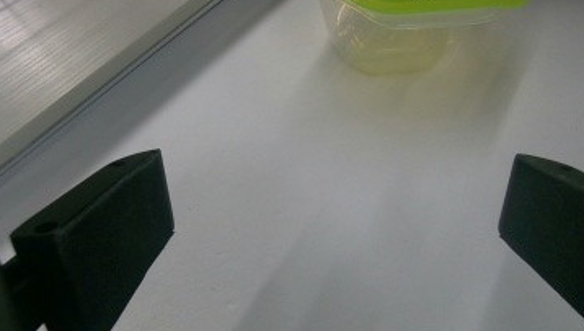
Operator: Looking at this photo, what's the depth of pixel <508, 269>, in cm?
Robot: 13.1 centimetres
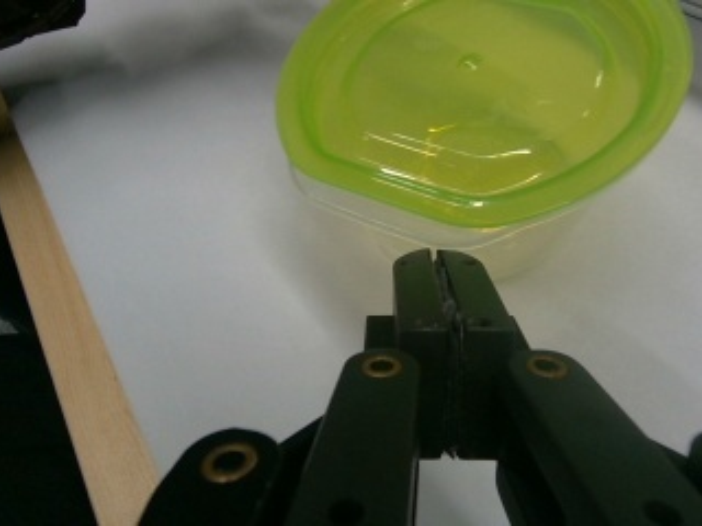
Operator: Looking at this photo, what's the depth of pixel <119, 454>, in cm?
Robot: 16.5 centimetres
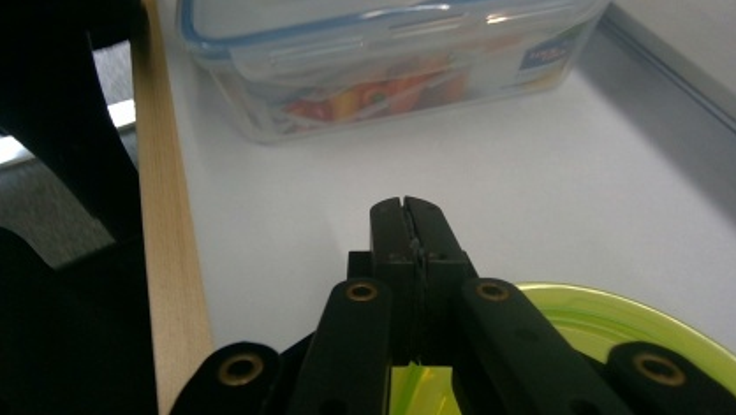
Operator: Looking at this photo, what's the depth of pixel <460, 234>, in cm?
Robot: 17.5 centimetres
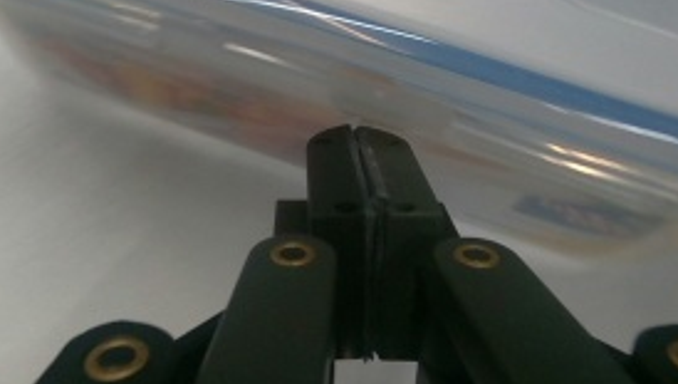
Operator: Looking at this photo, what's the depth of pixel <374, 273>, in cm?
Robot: 8.7 centimetres
